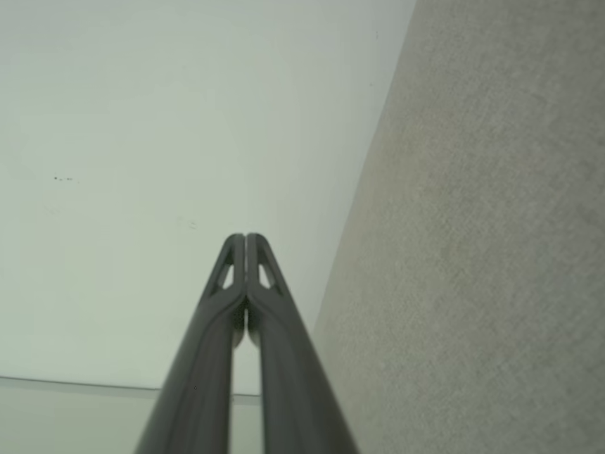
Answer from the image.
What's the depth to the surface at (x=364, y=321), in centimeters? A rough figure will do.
The depth is 37 centimeters.
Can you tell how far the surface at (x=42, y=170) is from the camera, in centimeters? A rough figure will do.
Close to 54 centimeters.
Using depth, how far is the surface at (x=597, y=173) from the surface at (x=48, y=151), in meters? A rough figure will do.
~0.67 meters
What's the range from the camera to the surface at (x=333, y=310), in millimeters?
483 millimeters or so.
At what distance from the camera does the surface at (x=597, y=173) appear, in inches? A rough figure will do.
Roughly 6 inches.
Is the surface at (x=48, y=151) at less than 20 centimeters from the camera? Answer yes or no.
no
